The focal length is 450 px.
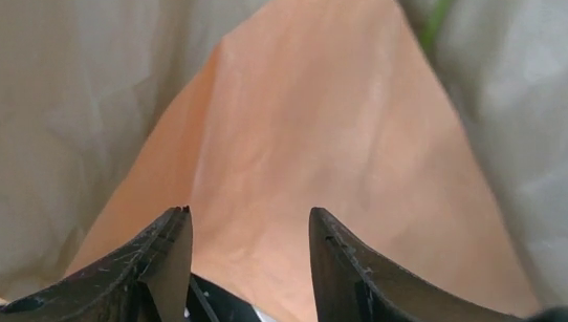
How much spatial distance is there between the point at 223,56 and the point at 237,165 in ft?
0.187

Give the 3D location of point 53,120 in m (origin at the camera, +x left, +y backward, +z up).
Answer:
(0.101, -0.192, 0.018)

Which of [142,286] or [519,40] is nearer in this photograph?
[142,286]

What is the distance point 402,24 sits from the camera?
0.568ft

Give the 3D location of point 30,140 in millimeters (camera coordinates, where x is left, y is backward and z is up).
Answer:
(106, -183, 9)

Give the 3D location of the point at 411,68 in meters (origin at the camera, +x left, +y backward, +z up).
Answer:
(-0.048, -0.174, 0.035)

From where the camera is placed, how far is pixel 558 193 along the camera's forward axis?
0.146m

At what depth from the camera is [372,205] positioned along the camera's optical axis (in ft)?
0.621

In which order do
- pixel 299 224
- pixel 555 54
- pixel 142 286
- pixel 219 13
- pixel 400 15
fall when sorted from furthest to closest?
pixel 219 13 > pixel 299 224 > pixel 400 15 > pixel 555 54 > pixel 142 286

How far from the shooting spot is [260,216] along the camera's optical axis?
0.226 metres

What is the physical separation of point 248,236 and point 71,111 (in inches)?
4.07

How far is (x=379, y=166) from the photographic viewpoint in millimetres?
186

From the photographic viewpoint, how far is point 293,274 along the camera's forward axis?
212 mm

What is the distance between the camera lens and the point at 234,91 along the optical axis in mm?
234

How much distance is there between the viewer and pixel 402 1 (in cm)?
19.5

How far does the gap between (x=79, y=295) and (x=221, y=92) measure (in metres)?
0.172

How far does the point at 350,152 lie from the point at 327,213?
6.6 centimetres

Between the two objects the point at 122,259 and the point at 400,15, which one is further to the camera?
the point at 400,15

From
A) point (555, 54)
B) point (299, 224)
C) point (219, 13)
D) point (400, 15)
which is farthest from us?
point (219, 13)

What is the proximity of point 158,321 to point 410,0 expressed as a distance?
16.2 centimetres

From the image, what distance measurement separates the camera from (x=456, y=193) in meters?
0.164

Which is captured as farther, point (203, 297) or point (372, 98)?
point (203, 297)
